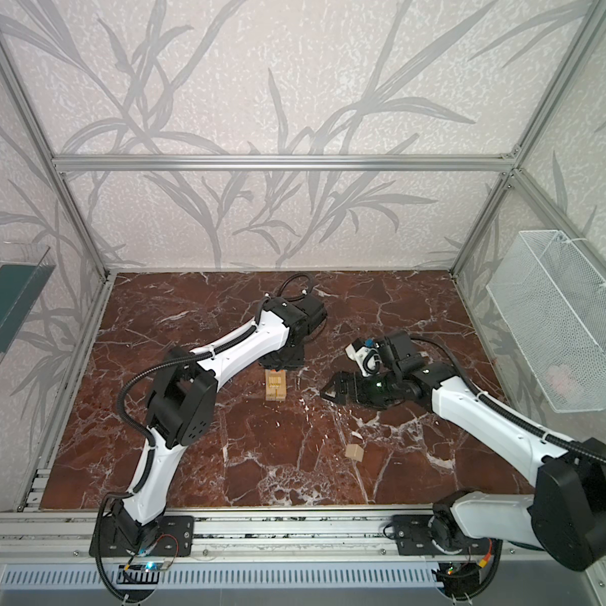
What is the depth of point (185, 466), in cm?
84.4
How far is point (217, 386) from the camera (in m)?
0.525
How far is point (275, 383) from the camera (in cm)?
92.0
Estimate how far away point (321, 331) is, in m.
0.795
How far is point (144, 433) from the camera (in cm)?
55.2
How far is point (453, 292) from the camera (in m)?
1.191
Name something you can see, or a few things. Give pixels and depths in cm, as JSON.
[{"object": "small wood cube", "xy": [354, 451], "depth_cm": 85.0}]
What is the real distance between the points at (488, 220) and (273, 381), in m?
0.793
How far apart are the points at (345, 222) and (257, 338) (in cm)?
67.3
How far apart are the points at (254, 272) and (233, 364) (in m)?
0.696
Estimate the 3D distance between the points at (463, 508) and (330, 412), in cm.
35.4
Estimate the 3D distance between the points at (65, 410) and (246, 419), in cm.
46.8
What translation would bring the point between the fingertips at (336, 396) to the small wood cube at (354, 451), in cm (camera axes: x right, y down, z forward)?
4.4, 12.7, 0.7
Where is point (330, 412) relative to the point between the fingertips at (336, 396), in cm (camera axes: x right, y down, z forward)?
0.1, 6.1, 8.4
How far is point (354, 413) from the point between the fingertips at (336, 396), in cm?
12.1
